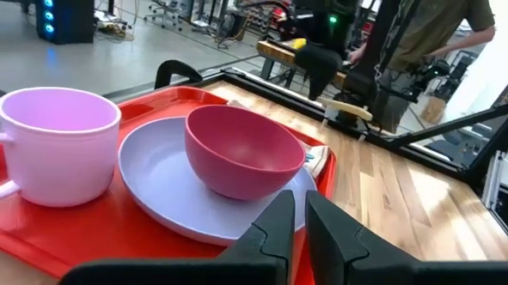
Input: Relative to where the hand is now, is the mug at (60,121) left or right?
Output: Left.
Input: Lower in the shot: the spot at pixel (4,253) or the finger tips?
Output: The spot at pixel (4,253).
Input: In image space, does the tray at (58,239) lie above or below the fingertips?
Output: Below.
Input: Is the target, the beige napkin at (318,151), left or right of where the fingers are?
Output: Right.
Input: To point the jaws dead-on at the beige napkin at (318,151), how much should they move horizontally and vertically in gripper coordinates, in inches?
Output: Right: 2.7 inches and down: 4.6 inches.
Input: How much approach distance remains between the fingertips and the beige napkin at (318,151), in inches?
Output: Around 16.3 inches.
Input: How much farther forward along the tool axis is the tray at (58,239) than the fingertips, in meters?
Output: Around 0.105 meters.
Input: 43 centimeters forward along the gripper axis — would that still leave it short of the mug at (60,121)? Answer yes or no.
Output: No.
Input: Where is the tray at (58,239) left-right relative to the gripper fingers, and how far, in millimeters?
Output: Left: 202 millimeters.
